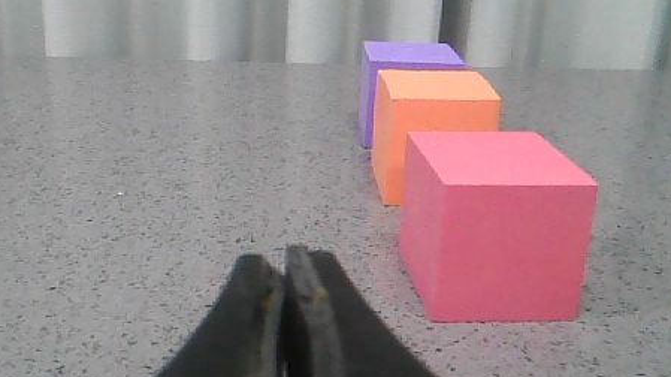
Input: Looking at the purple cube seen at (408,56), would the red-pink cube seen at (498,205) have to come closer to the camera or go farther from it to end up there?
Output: Farther
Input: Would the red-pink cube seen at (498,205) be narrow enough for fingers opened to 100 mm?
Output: Yep
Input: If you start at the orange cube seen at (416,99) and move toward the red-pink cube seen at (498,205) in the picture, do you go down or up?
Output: Down
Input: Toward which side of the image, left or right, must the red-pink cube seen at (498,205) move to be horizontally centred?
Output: Left
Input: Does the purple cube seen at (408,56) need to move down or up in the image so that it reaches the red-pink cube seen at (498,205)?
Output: Down
